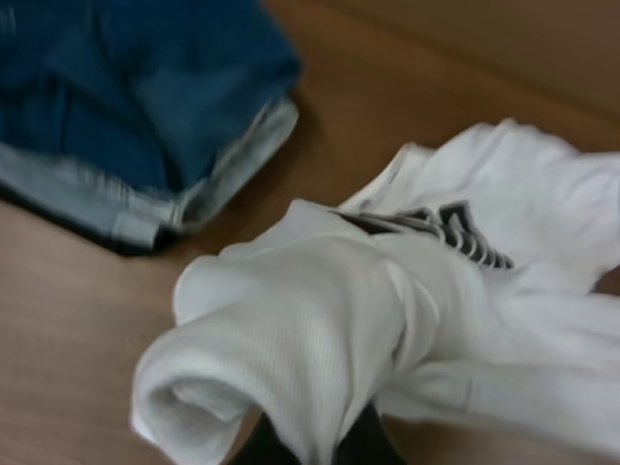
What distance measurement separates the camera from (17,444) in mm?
316

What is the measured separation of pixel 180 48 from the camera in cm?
30.5

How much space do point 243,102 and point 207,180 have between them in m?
0.065

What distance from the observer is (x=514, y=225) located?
416 millimetres

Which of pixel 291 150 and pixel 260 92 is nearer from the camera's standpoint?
pixel 260 92

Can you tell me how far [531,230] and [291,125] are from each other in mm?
263

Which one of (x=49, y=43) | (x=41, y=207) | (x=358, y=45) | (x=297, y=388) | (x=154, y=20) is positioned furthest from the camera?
(x=358, y=45)

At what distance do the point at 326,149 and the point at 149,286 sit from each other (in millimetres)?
212

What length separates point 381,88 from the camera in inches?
18.12

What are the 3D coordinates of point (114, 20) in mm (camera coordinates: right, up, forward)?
(-134, 146, 290)

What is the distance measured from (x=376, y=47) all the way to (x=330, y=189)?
0.186 meters

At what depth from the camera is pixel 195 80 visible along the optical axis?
0.990 feet

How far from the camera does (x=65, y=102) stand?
10.77 inches

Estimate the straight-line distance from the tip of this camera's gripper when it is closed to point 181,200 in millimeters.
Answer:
228

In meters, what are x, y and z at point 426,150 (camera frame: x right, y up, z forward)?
(0.125, 0.087, 0.443)

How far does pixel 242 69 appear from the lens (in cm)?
31.7

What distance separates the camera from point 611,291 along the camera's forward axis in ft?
1.450

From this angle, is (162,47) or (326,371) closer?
(326,371)

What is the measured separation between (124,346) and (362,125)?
12.12 inches

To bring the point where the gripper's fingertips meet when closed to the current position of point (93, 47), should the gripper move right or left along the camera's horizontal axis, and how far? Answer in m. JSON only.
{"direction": "left", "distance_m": 0.143}

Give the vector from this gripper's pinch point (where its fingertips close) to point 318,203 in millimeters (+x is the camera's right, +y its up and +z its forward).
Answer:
(6, 62, 316)

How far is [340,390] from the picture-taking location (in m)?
0.078

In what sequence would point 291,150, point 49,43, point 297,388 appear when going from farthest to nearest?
point 291,150 → point 49,43 → point 297,388

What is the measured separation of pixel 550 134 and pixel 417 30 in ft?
0.655

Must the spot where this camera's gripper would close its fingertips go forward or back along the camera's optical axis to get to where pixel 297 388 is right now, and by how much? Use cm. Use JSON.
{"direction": "back", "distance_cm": 1.7}

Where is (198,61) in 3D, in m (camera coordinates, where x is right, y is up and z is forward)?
(-0.081, 0.125, 0.307)

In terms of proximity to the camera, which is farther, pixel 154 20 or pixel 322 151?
pixel 322 151
